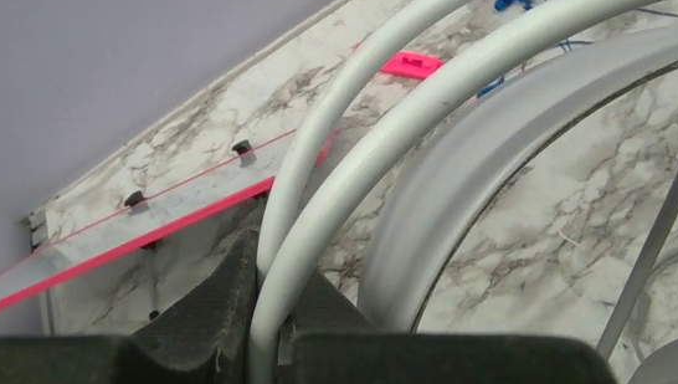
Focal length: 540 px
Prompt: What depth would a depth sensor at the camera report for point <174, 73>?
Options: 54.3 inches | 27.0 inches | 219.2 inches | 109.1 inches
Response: 27.0 inches

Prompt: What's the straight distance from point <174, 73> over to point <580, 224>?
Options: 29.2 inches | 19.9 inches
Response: 19.9 inches

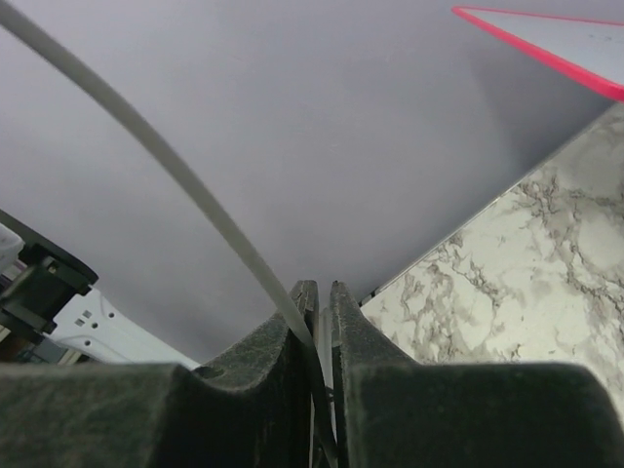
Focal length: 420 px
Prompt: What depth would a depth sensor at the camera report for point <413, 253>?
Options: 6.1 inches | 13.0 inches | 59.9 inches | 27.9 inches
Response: 27.9 inches

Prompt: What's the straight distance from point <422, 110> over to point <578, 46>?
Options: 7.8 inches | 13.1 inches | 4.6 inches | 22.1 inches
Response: 13.1 inches

